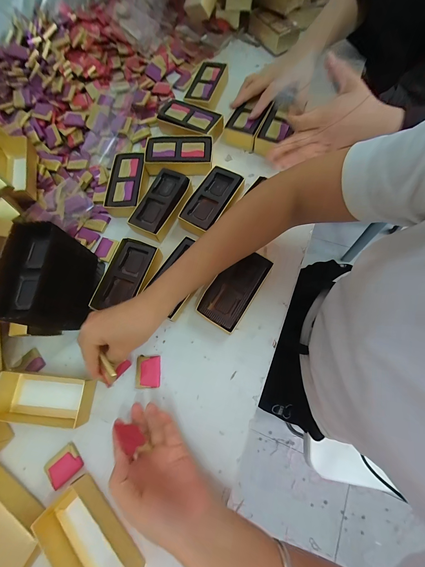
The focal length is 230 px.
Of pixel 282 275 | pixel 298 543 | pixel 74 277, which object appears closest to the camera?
pixel 74 277

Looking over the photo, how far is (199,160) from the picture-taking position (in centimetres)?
38.7

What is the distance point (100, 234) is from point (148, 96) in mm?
309

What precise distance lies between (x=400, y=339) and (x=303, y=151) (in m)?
0.320

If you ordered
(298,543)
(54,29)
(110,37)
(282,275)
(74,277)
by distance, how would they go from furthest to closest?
(298,543)
(110,37)
(54,29)
(282,275)
(74,277)

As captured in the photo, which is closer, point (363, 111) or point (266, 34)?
point (363, 111)

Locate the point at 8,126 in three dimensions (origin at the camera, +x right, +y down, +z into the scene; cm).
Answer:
(-39.6, -30.4, 44.5)

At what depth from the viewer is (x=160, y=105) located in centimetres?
49.2

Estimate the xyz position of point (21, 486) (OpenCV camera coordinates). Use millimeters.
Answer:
(-235, 250, 284)

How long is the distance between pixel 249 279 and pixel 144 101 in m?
0.428

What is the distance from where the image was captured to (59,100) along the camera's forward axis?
472 mm

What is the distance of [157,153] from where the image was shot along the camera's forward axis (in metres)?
0.396

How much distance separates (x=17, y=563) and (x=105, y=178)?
51.2 cm

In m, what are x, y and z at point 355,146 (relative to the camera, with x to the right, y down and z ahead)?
(0.139, -0.133, 0.223)

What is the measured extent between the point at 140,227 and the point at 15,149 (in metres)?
0.307

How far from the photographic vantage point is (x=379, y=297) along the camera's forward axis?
0.239m

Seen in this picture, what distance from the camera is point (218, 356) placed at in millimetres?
313

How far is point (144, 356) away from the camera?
1.057 feet

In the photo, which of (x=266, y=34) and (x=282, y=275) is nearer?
(x=282, y=275)

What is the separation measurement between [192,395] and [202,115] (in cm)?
46.9

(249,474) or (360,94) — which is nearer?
(360,94)

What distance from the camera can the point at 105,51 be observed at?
1.823 feet

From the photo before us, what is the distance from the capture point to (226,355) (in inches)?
12.28
